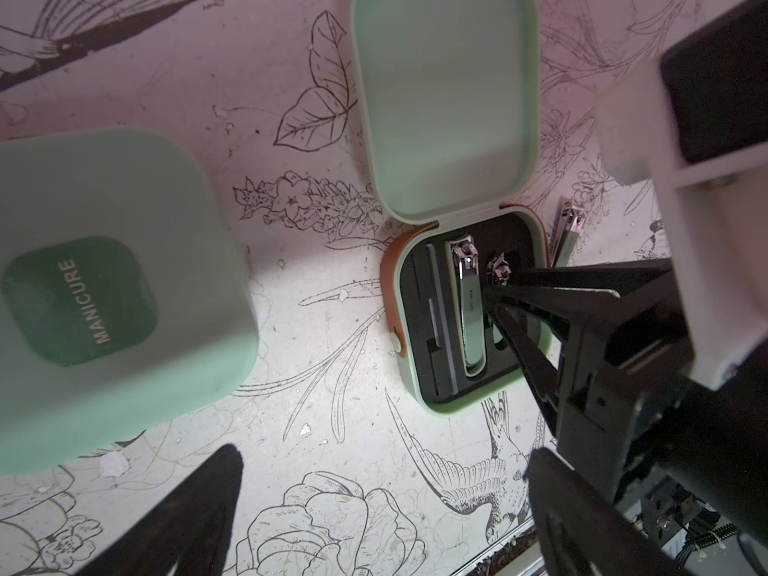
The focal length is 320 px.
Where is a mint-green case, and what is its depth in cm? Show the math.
Pixel: (100, 322)
Opposite edges: (67, 134), (106, 444)
Apparent size = √((106 − 67)² + (444 − 134)²) = 312 px
Actual size ≈ 10.8 cm
Depth = focal length × actual size ÷ apparent size = 320 × 10.8 ÷ 312 = 11.1 cm
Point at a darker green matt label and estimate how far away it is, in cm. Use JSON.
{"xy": [78, 294], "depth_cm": 11.7}
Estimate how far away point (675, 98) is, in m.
0.09
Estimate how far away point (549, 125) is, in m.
0.22
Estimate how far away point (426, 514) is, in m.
0.23
